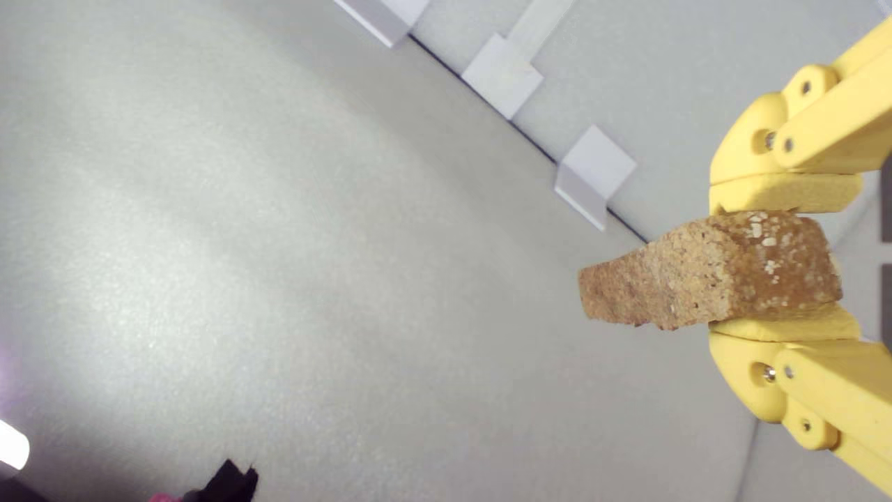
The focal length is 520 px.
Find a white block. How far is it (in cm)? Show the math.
Position in the image: (503, 77)
Opposite edges: (478, 54), (528, 98)
Apparent size = √((528 − 478)² + (98 − 54)²) = 67 px
Real size ≈ 7.4 cm
Depth = focal length × real size ÷ apparent size = 520 × 7.4 ÷ 67 = 57.4 cm
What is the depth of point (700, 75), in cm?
60.1
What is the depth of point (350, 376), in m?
0.384
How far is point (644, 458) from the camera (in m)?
0.489
